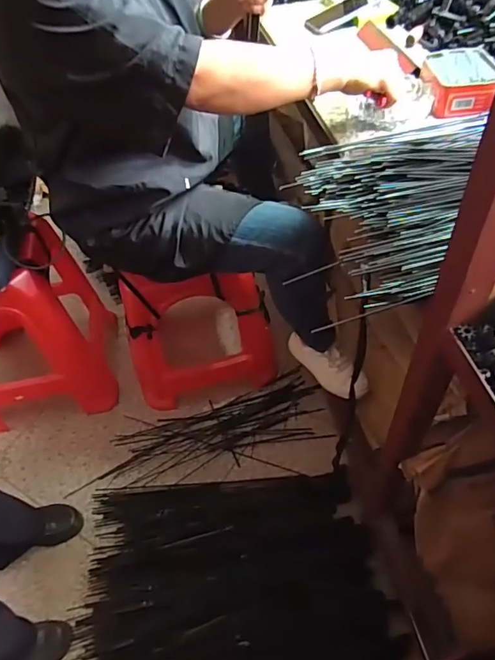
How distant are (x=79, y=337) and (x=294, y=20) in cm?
93.6

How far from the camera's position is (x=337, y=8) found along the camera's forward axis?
1.127 m

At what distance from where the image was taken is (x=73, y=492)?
126.9 centimetres

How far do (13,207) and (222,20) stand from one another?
0.582 m

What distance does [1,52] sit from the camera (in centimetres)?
76.0

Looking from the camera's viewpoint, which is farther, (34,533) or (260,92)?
(34,533)

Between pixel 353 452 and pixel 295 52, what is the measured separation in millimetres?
851

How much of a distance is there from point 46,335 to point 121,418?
1.110 ft

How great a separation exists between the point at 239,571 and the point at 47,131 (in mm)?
939

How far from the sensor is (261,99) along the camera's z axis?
0.672 meters

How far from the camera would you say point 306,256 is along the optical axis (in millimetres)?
850

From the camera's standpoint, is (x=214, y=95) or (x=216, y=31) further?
(x=216, y=31)

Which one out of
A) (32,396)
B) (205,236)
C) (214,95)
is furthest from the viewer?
(32,396)

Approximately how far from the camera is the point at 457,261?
0.452 m

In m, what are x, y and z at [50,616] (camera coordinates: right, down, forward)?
(-0.459, 0.669, 1.095)

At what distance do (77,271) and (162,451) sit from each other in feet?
1.972

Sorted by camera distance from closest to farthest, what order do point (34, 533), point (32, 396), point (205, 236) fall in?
1. point (205, 236)
2. point (34, 533)
3. point (32, 396)

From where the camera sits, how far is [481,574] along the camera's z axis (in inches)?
34.78

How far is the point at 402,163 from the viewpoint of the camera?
0.626m

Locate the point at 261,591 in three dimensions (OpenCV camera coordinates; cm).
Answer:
(3.1, 57.8, 103.1)

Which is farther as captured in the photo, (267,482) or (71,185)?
(267,482)

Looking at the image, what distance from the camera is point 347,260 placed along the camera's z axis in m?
0.574

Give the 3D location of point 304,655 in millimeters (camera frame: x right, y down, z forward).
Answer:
(119, 683, 975)
